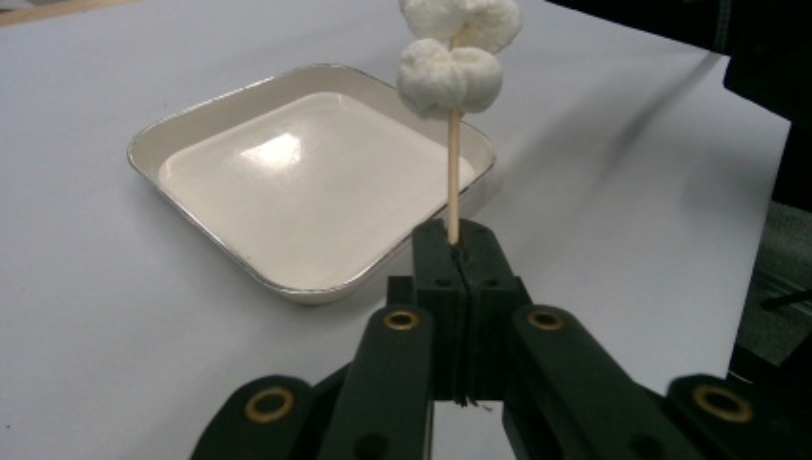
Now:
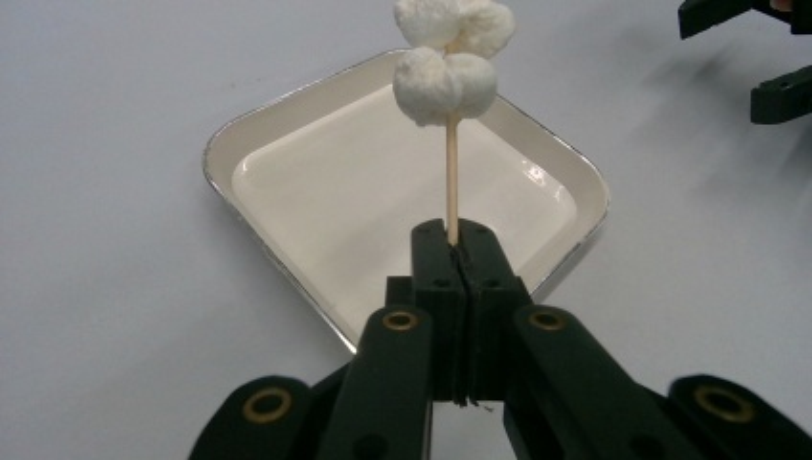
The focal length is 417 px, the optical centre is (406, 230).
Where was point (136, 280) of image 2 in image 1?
[64, 257]
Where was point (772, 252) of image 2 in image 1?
[648, 189]
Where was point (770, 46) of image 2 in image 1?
[639, 48]
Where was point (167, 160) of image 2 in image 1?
[100, 165]
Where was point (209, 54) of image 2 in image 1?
[143, 86]
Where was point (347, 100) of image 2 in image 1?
[266, 108]
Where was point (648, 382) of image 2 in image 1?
[540, 293]
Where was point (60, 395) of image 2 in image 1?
out of view
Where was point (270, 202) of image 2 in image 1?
[194, 187]
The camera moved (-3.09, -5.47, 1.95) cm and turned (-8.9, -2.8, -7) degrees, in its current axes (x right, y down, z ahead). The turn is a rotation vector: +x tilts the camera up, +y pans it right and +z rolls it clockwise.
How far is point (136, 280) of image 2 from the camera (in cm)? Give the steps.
In image 1: (64, 257)
Lens distortion: small
Without the rotation = (64, 257) rotated by (8.9, 2.8, 7) degrees = (97, 153)
Shift in y = 153 - 280 = -127 px
Pixels from centre = 153 - 230 = -77 px
Depth = (focal length * move down - pixels from centre * move ahead) / shift = (417 * (-5.47) - (-77) * 1.95) / (-127) = (-2280.99 - (-150.15)) / (-127) = -2130.84 / (-127) = 16.8 cm
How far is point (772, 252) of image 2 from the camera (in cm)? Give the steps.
In image 1: (648, 189)
Lens distortion: small
Without the rotation = (648, 189) rotated by (8.9, 2.8, 7) degrees = (689, 153)
Shift in y = 153 - 252 = -99 px
Pixels from centre = 153 - 230 = -77 px
Depth = (focal length * move down - pixels from centre * move ahead) / shift = (417 * (-5.47) - (-77) * 1.95) / (-99) = (-2280.99 - (-150.15)) / (-99) = -2130.84 / (-99) = 21.5 cm
